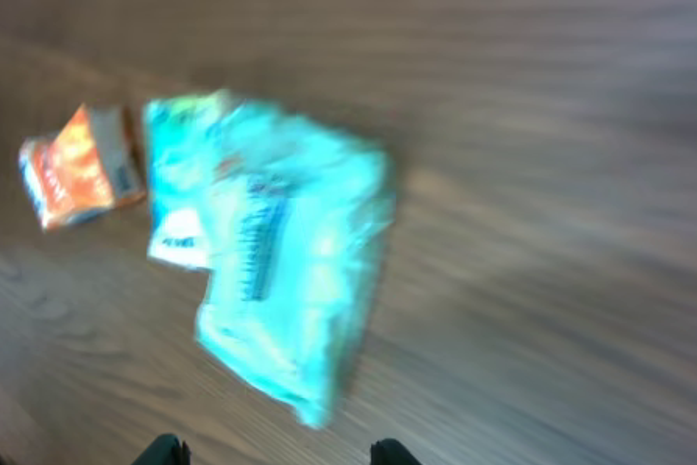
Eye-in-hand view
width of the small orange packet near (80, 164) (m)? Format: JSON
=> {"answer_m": 0.047}
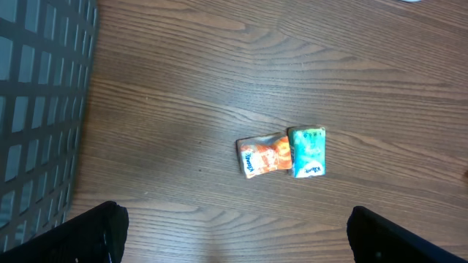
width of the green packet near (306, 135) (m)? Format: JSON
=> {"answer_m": 0.051}
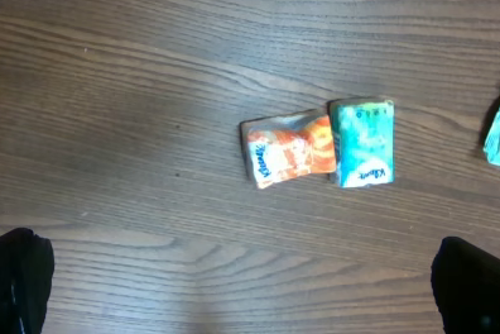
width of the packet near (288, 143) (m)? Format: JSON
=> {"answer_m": 0.074}
